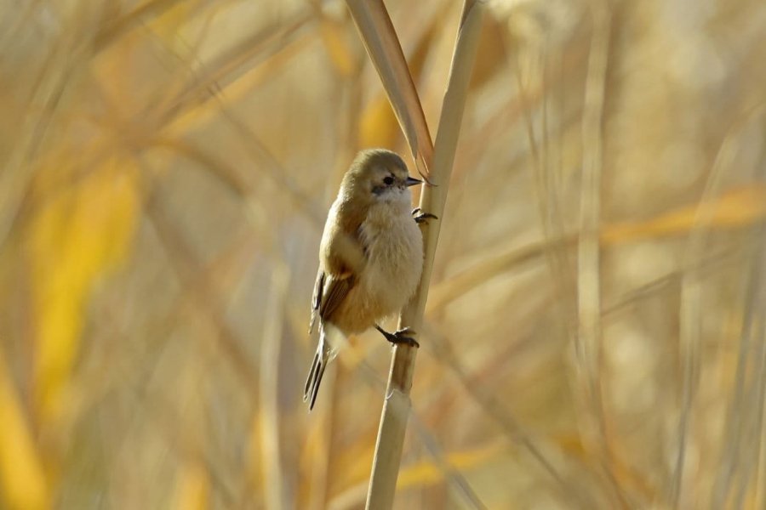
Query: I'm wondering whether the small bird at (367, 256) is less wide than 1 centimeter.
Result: no
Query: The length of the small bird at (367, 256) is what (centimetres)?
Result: 9.5
